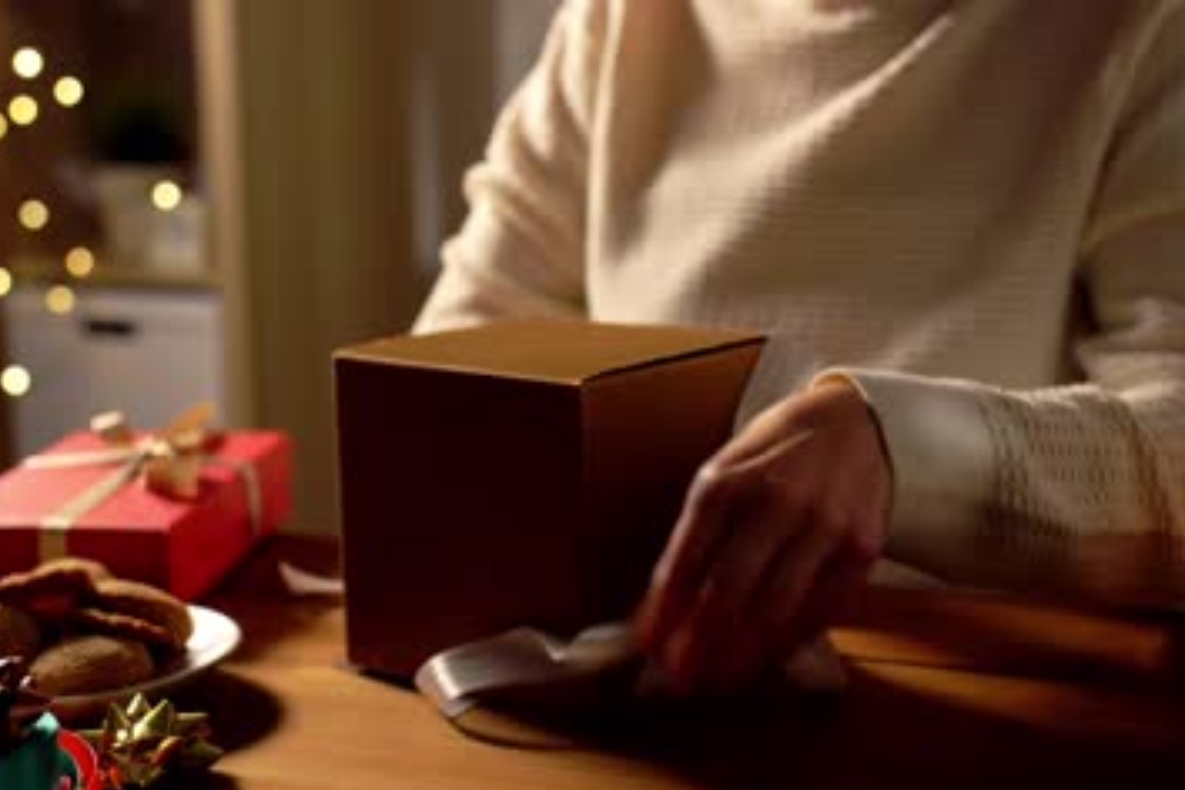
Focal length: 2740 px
[request] If I'm looking through this camera, how far away is the white plate seen at <172, 674>? Give it in feet. Number only.
[reply] 3.9
[request] Estimate the distance between the camera and the box lid seen at <547, 349>. Give it in feet. Number only.
[reply] 4.0
[request] What's the distance from my viewpoint to the red gift box seen at <112, 517>? Give it in feet. Number only.
[reply] 4.4
